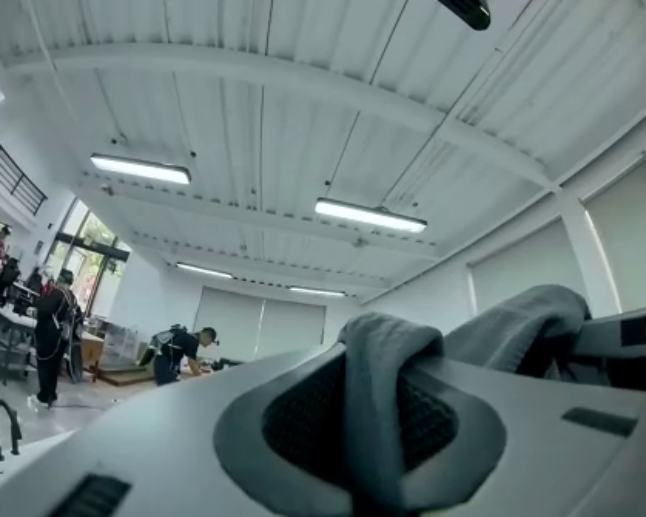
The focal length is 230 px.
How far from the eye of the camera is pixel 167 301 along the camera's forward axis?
479.8 cm

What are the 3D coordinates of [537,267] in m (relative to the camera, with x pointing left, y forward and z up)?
(-2.406, 2.026, -0.186)

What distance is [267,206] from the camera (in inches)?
112.83

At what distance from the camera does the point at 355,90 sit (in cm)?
125.0

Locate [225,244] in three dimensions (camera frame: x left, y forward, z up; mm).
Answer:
(1779, 4165, 225)

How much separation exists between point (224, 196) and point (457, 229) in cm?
310.4

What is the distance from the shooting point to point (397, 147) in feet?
5.840

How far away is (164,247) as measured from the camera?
4.285m

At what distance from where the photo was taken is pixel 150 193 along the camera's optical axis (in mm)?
2715

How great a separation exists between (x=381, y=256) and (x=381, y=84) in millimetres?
2938

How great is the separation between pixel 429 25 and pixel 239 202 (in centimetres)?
267.8

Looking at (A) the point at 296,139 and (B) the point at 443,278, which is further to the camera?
(B) the point at 443,278

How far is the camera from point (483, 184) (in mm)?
1994

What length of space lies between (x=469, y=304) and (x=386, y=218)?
74.38 inches

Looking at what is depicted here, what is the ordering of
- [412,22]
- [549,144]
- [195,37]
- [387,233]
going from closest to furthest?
[412,22]
[195,37]
[549,144]
[387,233]

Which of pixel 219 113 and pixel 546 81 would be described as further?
pixel 219 113

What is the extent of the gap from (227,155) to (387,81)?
1.636m

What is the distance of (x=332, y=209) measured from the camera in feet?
7.045

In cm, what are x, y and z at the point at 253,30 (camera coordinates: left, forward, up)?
(48.2, 102.9, 138.7)

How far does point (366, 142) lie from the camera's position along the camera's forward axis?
1.784 m

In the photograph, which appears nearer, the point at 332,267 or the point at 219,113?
the point at 219,113

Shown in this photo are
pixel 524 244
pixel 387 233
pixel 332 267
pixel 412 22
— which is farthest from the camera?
pixel 332 267

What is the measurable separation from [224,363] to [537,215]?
424.4 cm
